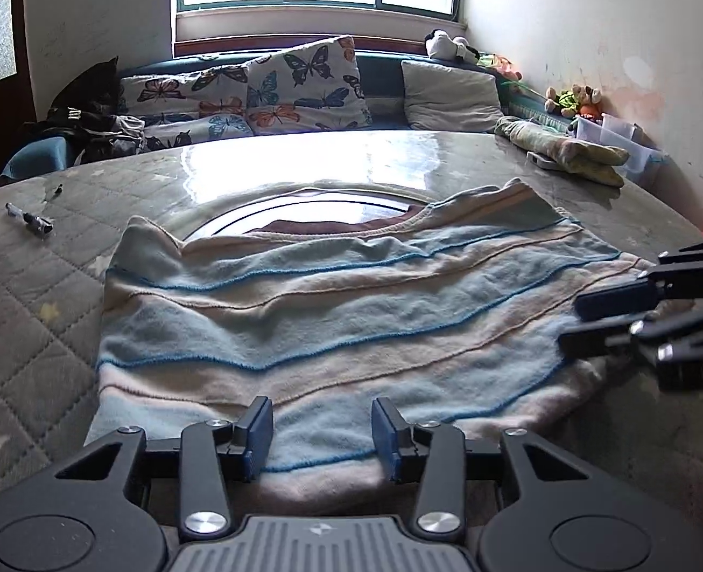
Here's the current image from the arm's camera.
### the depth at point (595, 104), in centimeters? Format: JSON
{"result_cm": 166.1}

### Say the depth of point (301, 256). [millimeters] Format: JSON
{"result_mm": 254}

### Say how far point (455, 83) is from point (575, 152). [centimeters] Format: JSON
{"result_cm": 164.8}

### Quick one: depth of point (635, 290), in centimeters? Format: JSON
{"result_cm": 17.8}

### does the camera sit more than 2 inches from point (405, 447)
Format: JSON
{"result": true}

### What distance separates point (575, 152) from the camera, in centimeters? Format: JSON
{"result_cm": 48.9}

